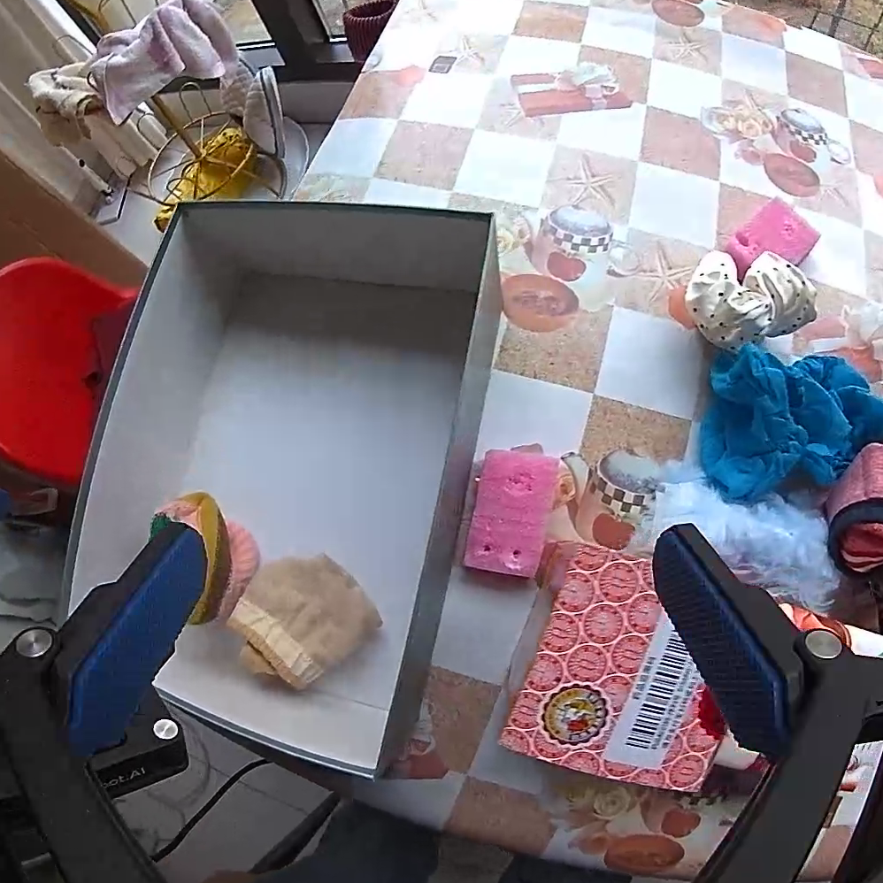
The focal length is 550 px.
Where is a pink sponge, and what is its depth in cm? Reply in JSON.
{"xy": [508, 514], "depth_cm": 30.0}
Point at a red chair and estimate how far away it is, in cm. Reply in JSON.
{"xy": [17, 359], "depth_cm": 57.8}
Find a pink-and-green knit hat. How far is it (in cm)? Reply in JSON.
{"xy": [229, 554], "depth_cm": 29.8}
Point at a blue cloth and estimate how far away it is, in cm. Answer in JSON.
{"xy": [778, 426], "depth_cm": 25.3}
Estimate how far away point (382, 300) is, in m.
0.375
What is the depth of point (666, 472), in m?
0.294
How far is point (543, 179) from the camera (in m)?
0.386
